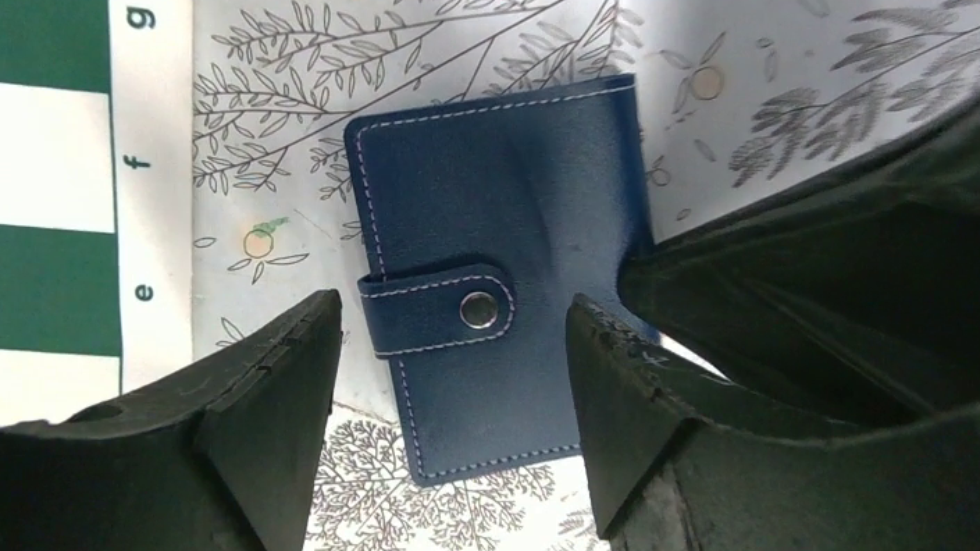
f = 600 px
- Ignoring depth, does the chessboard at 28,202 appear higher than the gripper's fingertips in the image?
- Yes.
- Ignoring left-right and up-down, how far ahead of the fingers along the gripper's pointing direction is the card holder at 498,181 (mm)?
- Roughly 24 mm ahead of the tips.
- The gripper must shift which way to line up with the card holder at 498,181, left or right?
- Right, as far as I can tell.
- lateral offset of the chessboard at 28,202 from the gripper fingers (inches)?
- Approximately 4.4 in left.
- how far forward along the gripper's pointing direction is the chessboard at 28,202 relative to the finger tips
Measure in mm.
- Around 25 mm forward.
